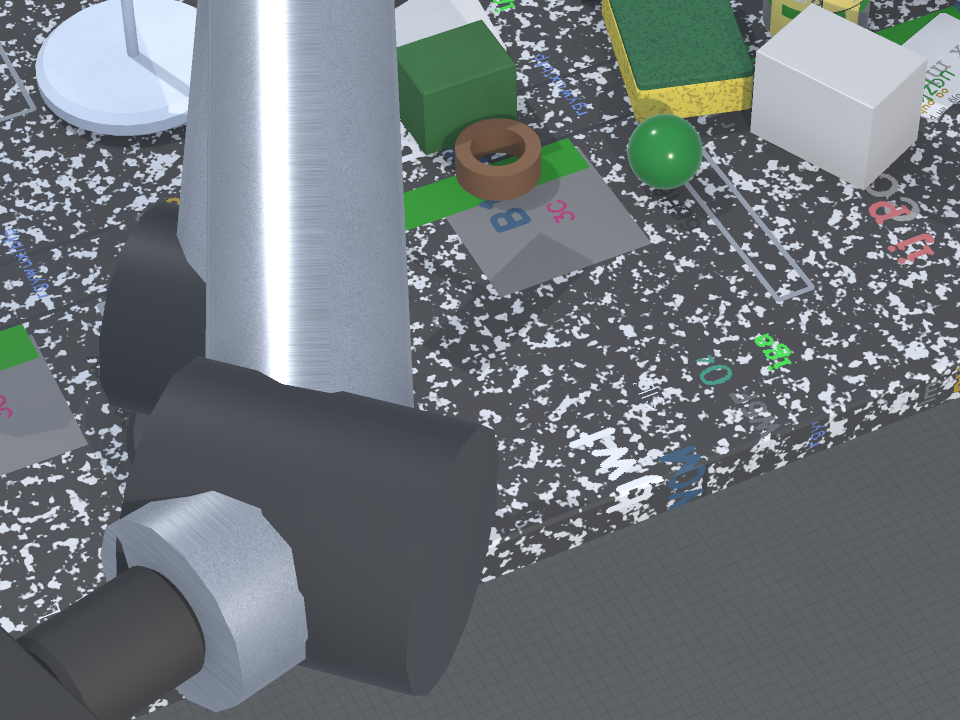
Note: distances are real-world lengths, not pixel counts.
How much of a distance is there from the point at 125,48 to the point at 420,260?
0.244m

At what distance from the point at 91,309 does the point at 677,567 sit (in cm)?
81.7

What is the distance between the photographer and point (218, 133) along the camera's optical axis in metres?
1.130

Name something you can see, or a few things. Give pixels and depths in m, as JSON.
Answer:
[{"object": "box", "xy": [837, 95], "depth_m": 1.518}, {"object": "block", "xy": [454, 84], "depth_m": 1.549}]

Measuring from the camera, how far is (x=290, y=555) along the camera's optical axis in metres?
0.987

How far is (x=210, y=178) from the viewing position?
1.130 meters

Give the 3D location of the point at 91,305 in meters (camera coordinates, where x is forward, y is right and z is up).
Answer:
(1.500, -0.215, 0.030)

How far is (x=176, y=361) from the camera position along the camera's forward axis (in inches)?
51.02

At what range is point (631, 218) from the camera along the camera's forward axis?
5.050 ft

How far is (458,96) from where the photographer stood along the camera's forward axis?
1.556 m

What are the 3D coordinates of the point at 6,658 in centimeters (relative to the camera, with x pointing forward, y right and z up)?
(95.9, -16.8, -10.6)

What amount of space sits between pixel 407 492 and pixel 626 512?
442 mm

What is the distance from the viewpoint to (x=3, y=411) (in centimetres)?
144.6

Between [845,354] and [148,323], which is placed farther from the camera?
[845,354]

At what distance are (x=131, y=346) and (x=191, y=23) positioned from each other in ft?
1.278

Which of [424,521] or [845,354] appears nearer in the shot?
[424,521]

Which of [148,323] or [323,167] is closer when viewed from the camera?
[323,167]

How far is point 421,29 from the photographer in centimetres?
164.3
